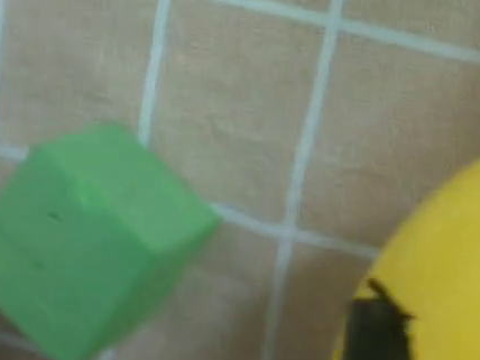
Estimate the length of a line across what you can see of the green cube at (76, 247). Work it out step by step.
Physical span ≈ 4.7 cm
Edges: (8, 320), (160, 159)
Span in the image = √((160 − 8)² + (320 − 159)²) = 221 px
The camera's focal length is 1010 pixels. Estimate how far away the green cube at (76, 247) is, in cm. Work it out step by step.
Depth = focal length × physical span ÷ span in the image = 1010 × 4.7 ÷ 221 = 21.5 cm
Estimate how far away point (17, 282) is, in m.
0.21
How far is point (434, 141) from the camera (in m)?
0.21
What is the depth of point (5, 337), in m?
0.26
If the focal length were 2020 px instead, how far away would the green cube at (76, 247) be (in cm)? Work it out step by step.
Depth = focal length × physical span ÷ span in the image = 2020 × 4.7 ÷ 221 = 43.0 cm
